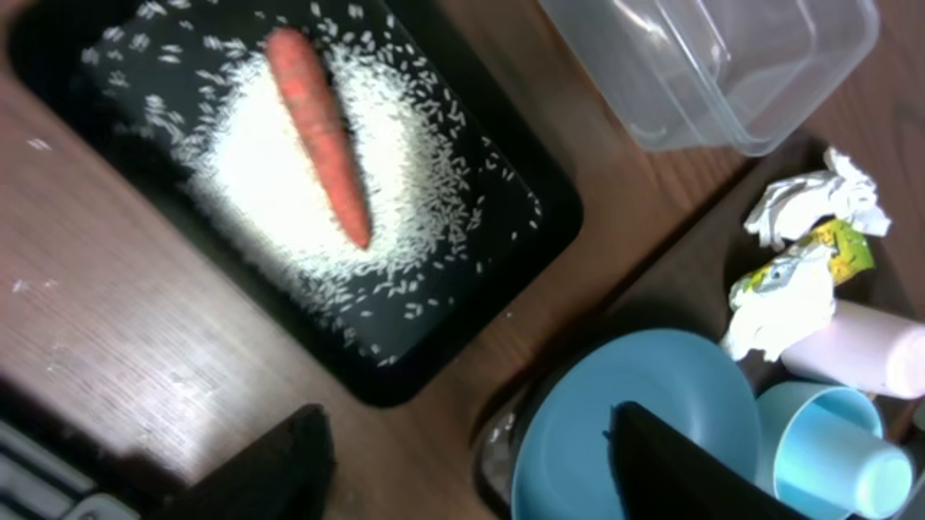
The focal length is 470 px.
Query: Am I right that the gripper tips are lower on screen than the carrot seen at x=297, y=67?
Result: Yes
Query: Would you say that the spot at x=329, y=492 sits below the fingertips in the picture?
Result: Yes
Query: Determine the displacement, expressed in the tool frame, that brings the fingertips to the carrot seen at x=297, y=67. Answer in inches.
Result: Left: 3.6 inches, up: 2.2 inches, forward: 8.0 inches
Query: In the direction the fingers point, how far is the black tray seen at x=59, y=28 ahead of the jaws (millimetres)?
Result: 187 millimetres
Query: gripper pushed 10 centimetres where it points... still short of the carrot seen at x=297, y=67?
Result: Yes
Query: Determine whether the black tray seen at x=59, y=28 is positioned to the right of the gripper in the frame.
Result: No
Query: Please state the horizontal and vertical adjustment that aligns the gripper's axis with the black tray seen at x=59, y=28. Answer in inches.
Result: Left: 7.9 inches, up: 2.9 inches
